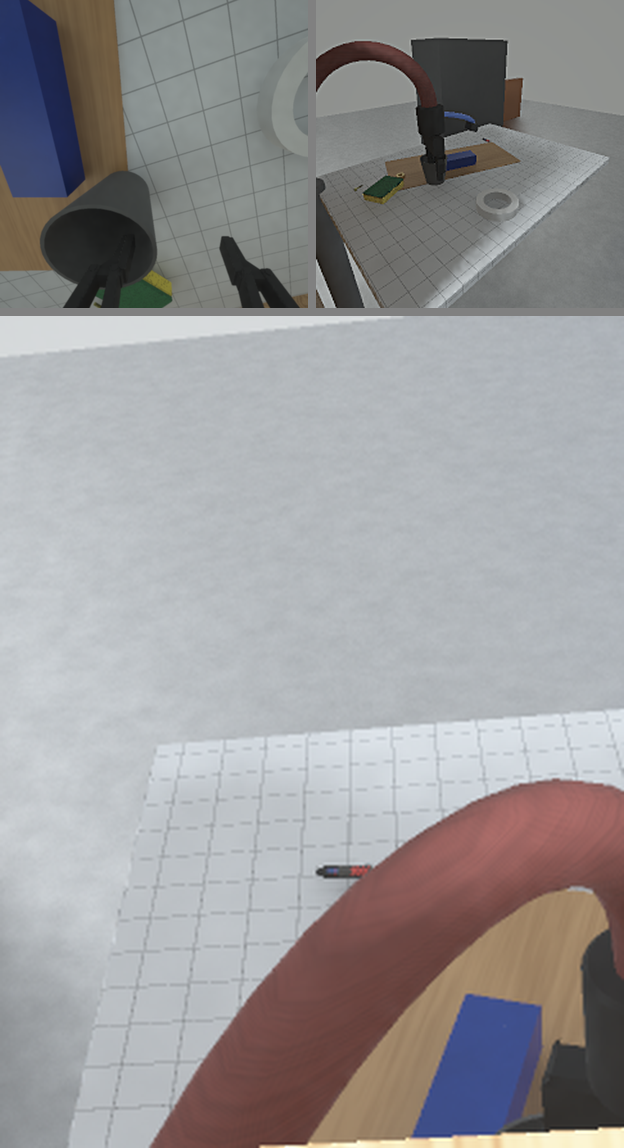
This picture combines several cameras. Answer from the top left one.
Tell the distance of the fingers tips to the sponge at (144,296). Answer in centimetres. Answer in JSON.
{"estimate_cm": 15.2}
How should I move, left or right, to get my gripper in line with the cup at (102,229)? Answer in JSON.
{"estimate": "left"}
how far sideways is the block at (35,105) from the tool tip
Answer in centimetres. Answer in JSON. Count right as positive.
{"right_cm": -11.3}
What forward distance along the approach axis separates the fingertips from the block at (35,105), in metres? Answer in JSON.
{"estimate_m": 0.020}
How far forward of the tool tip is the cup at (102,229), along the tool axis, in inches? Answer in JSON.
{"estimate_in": 1.0}
